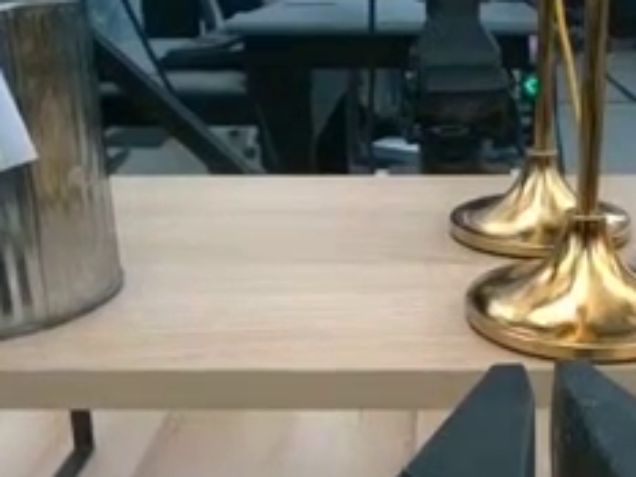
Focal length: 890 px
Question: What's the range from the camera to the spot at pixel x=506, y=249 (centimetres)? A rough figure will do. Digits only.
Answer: 30

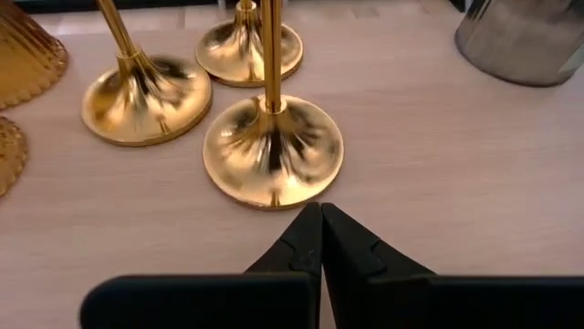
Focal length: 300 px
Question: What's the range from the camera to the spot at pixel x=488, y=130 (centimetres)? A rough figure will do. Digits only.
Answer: 16

